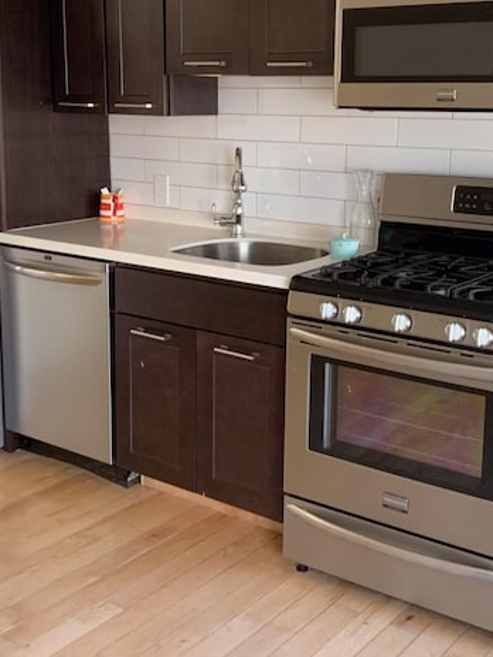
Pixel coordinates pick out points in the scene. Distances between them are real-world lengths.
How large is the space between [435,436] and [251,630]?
748 mm

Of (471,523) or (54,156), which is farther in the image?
(54,156)

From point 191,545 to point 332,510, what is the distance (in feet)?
1.79

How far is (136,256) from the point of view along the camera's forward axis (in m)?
3.23

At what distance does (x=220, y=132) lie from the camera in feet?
12.1

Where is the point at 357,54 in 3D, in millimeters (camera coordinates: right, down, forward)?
(342, -843, 2819)

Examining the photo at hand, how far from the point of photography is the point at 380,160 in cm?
327

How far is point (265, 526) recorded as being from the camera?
10.7 feet

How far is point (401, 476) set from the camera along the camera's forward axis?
266 centimetres

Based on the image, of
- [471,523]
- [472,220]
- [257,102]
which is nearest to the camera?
[471,523]

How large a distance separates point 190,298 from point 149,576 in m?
0.89

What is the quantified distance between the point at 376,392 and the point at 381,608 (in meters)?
0.64

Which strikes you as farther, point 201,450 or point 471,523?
point 201,450

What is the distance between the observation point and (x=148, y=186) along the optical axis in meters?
3.97

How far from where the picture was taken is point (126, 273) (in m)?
3.28

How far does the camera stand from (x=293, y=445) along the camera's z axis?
287cm

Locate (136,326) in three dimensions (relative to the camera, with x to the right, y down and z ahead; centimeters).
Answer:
(-39, -1, 328)

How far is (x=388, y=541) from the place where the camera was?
2.72 m

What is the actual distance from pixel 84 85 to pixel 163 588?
1947 millimetres

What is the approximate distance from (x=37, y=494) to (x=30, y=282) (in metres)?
0.80

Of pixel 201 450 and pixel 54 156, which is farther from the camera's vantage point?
pixel 54 156

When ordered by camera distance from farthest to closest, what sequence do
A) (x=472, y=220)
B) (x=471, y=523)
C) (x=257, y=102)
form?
(x=257, y=102) → (x=472, y=220) → (x=471, y=523)

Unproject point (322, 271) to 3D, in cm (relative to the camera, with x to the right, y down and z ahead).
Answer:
(23, -18, 286)
